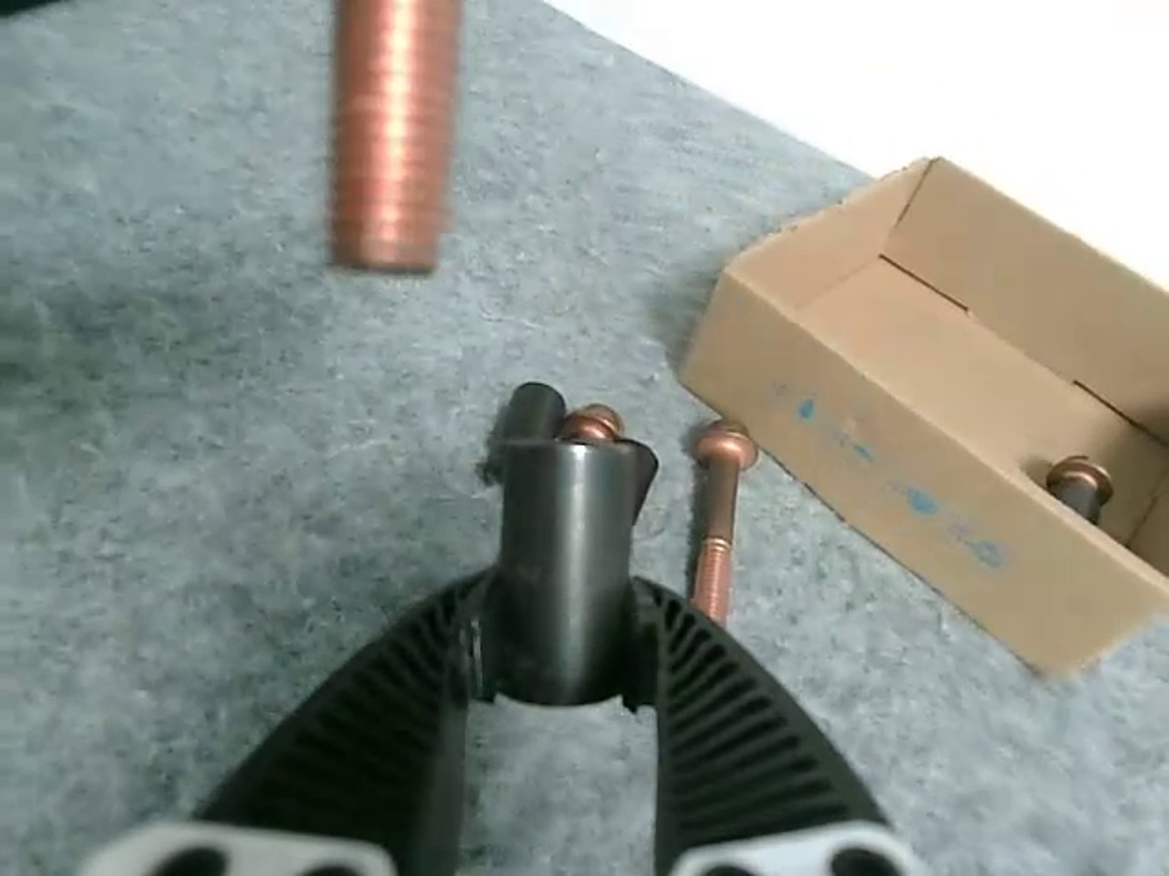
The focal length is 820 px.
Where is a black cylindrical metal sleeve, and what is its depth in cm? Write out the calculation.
Pixel: (561, 601)
Edge pixels: (558, 703), (567, 444)
Size in the image = √((567 − 558)² + (703 − 444)²) = 259 px
True size ≈ 3.6 cm
Depth = focal length × true size ÷ size in the image = 820 × 3.6 ÷ 259 = 11.4 cm
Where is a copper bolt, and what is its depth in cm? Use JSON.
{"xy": [724, 448], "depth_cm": 25.2}
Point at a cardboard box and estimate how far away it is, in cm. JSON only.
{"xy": [919, 345], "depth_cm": 33.4}
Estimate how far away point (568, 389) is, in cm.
26.9
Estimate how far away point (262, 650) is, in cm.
19.2
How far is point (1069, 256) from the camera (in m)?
0.322
